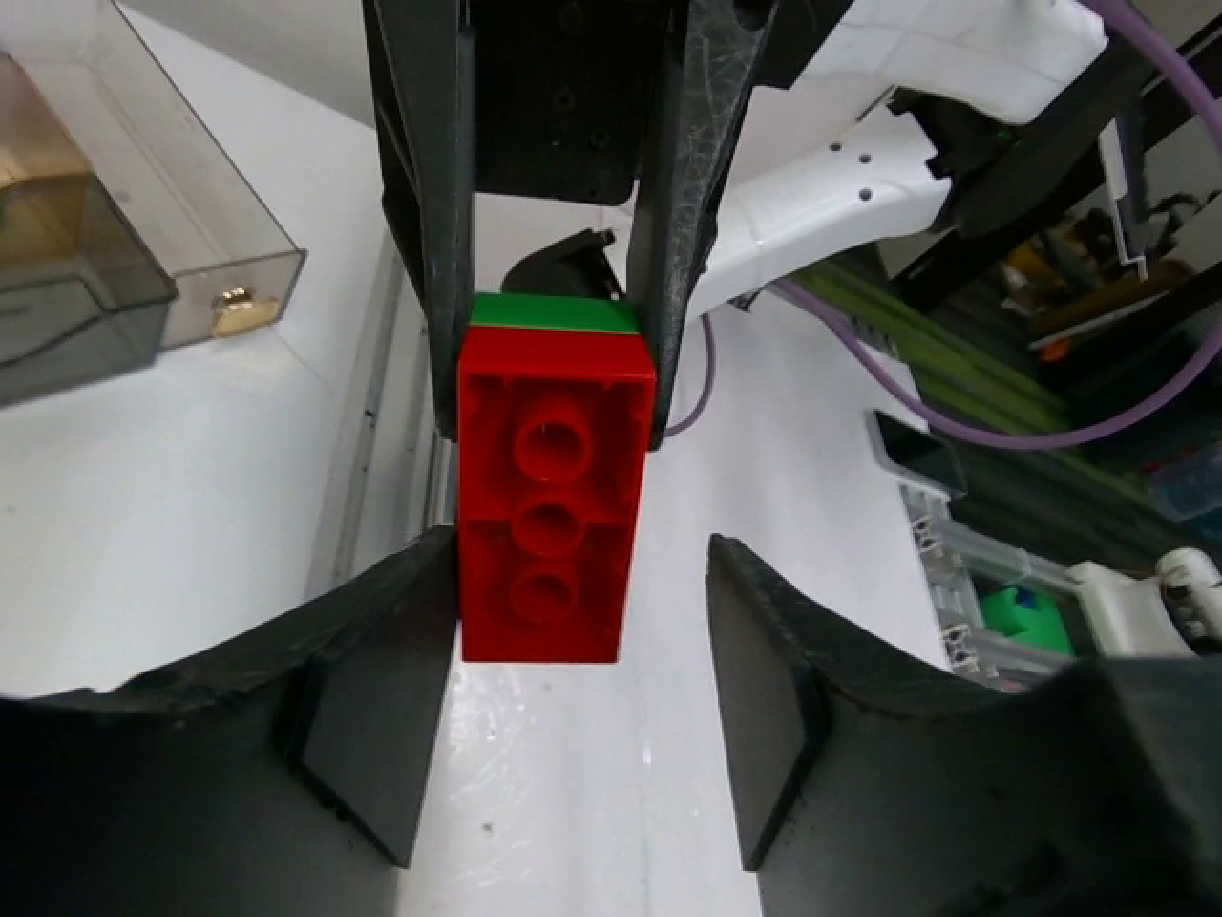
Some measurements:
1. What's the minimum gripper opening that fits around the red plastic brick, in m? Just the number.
0.03
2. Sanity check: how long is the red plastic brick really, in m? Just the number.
0.07
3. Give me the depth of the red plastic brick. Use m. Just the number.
0.13
